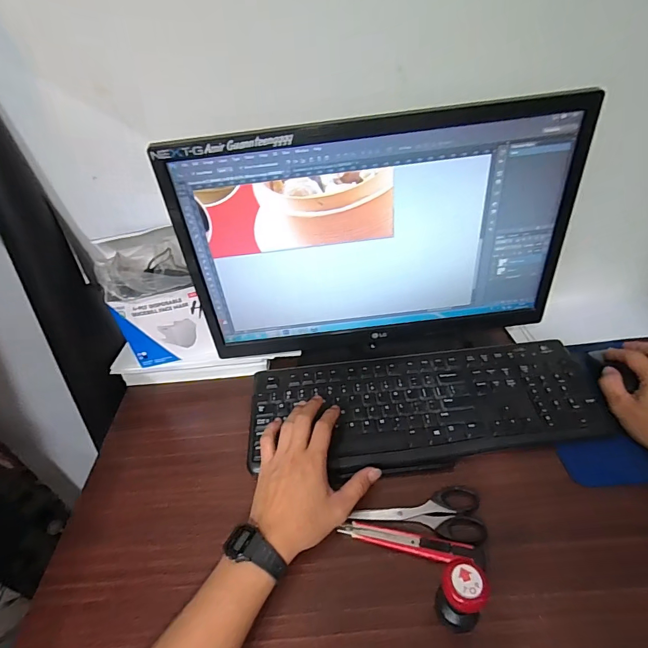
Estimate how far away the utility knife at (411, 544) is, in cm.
39.5
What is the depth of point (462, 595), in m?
0.308
